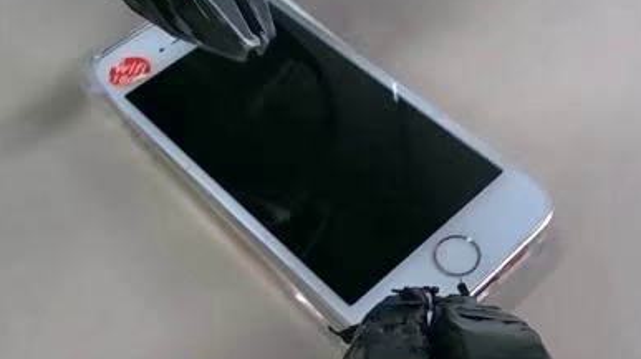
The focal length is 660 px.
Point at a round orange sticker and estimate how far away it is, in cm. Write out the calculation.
Location: (128, 71)
Edge pixels: (110, 82), (146, 61)
Apparent span = √((146 - 110)² + (82 - 61)²) = 42 px
Physical span ≈ 1.0 cm
Depth = focal length · physical span / apparent span = 660 · 1.0 / 42 = 15.7 cm
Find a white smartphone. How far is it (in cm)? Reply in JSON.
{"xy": [438, 194], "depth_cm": 14.8}
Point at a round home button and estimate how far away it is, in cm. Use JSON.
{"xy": [456, 253], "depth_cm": 14.1}
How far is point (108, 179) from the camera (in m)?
0.17
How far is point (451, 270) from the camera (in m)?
0.14
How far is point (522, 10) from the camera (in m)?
0.19
